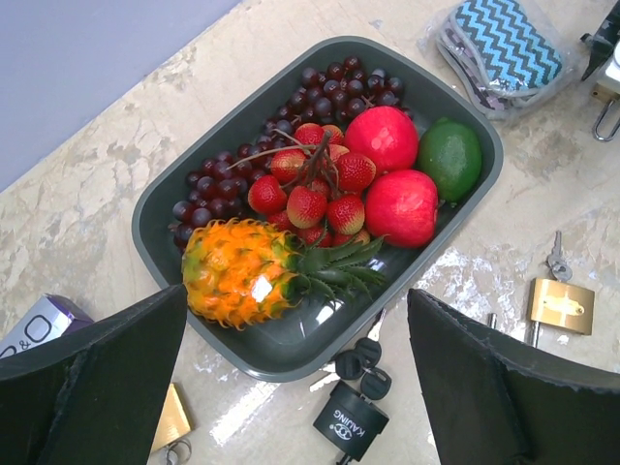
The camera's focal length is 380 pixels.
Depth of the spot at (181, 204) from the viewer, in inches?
Around 14.5 in.
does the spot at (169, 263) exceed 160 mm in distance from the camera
Yes.
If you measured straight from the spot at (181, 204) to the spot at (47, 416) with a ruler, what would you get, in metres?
Around 0.314 m.
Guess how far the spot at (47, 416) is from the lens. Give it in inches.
Around 2.8 in.
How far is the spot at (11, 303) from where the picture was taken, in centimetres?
Around 42.9 cm.
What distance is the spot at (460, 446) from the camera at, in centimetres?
Around 9.5 cm.
